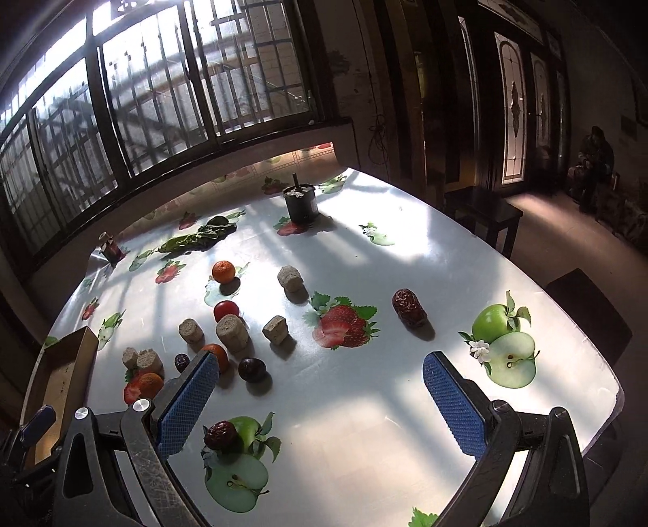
In this photo, the way the small dark dried fruit at (408, 308) must go, left or right, to reach the dark round plum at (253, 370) is left.
The side of the image the small red tomato at (223, 308) must move toward to reach the small dark dried fruit at (408, 308) is the right.
